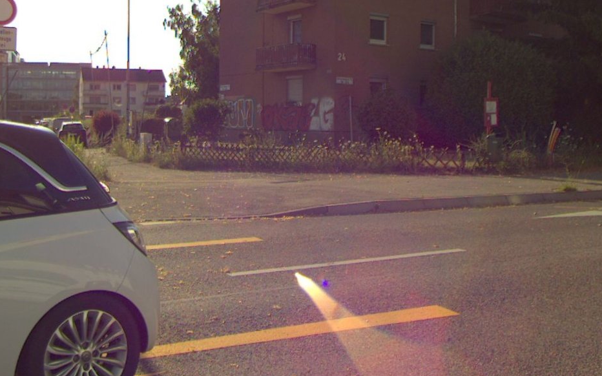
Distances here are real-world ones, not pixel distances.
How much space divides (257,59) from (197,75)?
24669 mm

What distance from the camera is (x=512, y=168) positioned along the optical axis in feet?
59.5

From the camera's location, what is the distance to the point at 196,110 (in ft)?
90.9

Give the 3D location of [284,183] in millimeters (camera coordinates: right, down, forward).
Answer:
(-343, -83, 12717)

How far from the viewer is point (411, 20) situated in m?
31.6

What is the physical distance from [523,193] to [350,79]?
55.9 ft

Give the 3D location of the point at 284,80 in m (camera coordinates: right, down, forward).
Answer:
(-0.80, -5.02, 31.05)

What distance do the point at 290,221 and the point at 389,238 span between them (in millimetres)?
1494

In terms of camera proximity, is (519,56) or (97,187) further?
(519,56)

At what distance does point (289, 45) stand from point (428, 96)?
253 inches

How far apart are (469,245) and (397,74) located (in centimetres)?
2426

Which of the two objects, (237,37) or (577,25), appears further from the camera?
(237,37)

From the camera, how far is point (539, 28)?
38436 millimetres

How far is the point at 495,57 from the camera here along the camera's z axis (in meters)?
27.7

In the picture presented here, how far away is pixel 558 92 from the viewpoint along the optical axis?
31.9 meters

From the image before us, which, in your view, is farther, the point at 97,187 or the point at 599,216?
the point at 599,216

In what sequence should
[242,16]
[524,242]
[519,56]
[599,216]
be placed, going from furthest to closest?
[242,16], [519,56], [599,216], [524,242]

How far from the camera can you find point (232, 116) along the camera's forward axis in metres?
34.3

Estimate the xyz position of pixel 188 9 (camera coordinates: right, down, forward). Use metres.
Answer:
(-10.41, -16.02, 57.58)

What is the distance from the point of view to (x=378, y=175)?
48.9 ft

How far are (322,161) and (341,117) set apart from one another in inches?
441

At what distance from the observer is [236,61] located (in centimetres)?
3377

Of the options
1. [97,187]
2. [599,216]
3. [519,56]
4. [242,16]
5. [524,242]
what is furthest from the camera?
[242,16]
